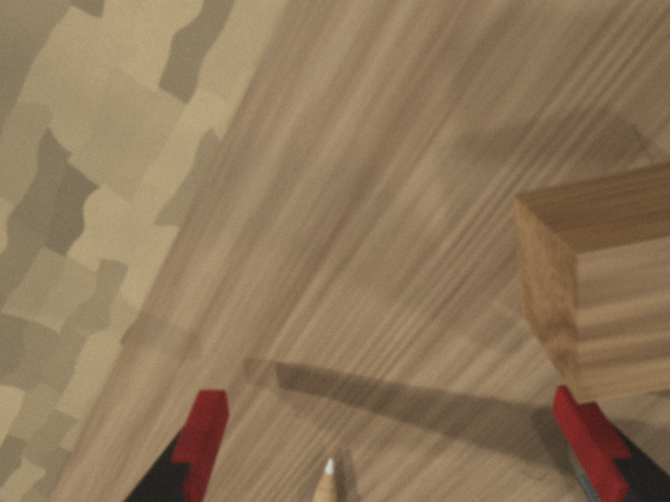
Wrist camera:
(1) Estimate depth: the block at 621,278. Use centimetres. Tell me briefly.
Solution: From the lens, the block at 621,278 is about 8.7 centimetres away.
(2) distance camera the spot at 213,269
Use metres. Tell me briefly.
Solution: In this image, the depth of the spot at 213,269 is roughly 0.127 metres.
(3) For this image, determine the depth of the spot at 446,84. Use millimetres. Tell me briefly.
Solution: The range from the camera to the spot at 446,84 is 107 millimetres.
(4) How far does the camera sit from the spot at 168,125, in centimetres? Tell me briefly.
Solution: Looking through the camera, the spot at 168,125 is about 11.3 centimetres away.
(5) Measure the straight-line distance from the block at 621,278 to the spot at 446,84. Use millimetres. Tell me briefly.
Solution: Straight-line distance, the block at 621,278 to the spot at 446,84: 55 millimetres.
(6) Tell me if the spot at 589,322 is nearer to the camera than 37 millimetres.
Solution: No
